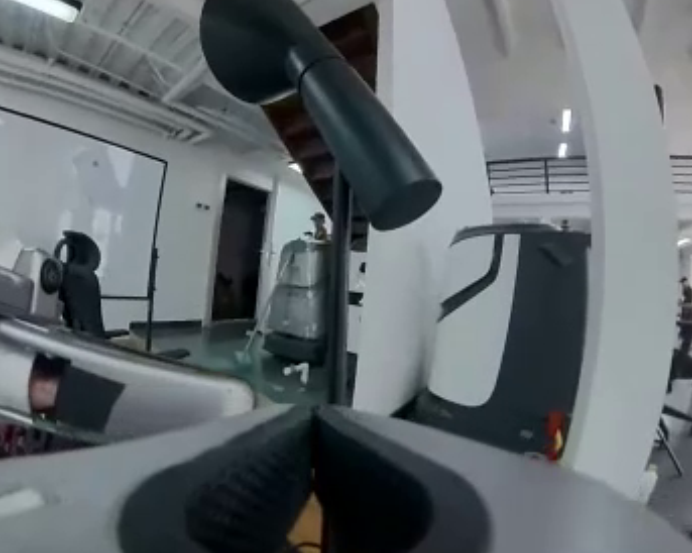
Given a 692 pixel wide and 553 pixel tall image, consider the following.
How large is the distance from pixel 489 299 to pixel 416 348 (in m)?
0.571

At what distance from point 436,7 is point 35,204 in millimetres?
3123

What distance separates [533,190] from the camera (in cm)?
570.1

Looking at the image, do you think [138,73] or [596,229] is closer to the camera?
[596,229]

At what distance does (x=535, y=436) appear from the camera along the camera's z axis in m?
1.082

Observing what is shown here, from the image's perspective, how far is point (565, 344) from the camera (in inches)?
41.82

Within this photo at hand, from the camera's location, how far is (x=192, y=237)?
348.5 centimetres

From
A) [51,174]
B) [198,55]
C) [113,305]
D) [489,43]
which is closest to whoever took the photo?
[51,174]

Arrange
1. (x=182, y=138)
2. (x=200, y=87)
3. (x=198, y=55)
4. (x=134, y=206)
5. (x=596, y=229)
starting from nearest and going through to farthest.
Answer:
1. (x=596, y=229)
2. (x=134, y=206)
3. (x=198, y=55)
4. (x=200, y=87)
5. (x=182, y=138)

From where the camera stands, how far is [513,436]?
1139mm

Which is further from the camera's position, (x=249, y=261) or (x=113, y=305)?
(x=249, y=261)

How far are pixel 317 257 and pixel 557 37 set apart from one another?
5.960 metres

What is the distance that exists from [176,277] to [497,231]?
3410mm

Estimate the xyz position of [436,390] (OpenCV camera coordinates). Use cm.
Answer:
(43.6, 54.5, 140.9)

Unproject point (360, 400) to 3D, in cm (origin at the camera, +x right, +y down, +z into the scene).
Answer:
(6.8, 55.9, 133.6)

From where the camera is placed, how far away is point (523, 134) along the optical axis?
5.929 metres

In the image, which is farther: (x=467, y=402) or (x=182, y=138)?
(x=182, y=138)

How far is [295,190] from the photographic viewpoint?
13.685 feet

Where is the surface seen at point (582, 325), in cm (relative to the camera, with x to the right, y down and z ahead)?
(91.8, 20.2, 104.1)

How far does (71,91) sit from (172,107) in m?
1.059

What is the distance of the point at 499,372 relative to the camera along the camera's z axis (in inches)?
47.73

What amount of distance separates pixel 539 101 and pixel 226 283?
277.15 inches

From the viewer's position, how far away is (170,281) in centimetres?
328.9
